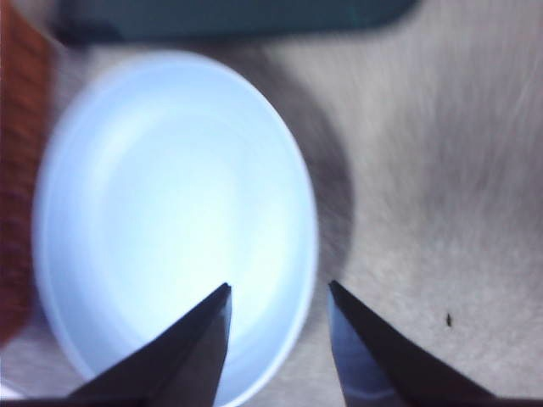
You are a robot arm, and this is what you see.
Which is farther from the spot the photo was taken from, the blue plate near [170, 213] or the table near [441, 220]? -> the blue plate
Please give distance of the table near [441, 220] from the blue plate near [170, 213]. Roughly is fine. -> 15 cm
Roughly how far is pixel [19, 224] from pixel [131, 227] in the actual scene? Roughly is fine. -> 9 cm
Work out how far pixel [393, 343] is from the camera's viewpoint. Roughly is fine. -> 8 cm
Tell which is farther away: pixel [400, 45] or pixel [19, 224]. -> pixel [19, 224]
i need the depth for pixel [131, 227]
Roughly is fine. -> 25 cm
